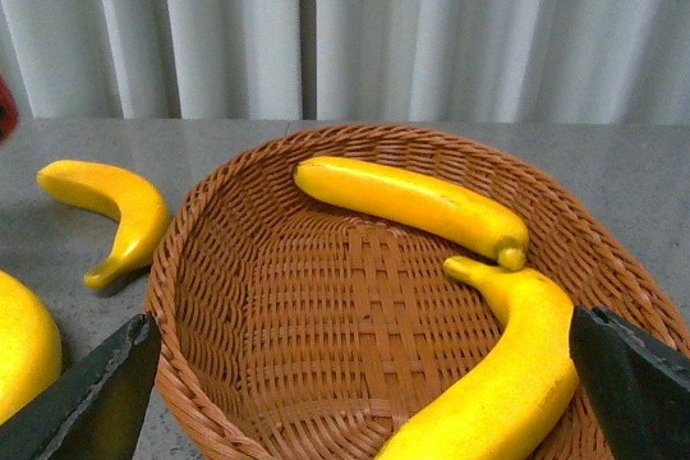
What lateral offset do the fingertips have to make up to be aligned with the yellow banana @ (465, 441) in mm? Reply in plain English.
52 mm to the right or so.

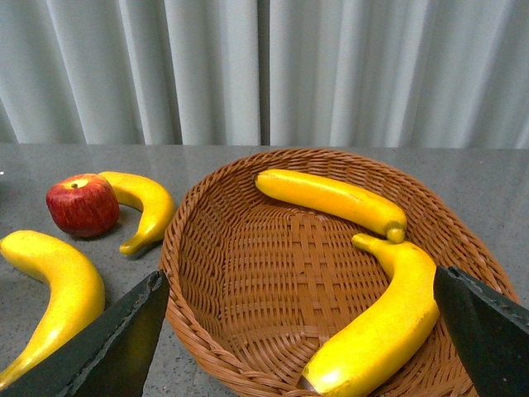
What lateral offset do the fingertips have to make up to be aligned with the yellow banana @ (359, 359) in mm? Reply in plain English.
47 mm to the right or so.

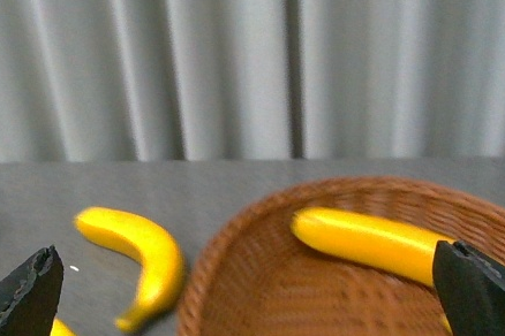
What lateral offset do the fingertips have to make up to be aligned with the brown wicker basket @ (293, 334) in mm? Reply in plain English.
63 mm to the right or so.

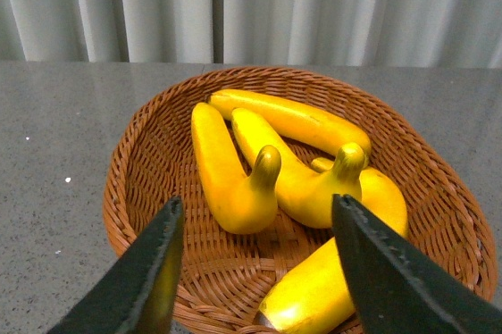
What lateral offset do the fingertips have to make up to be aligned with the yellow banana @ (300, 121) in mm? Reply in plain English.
78 mm to the right or so.

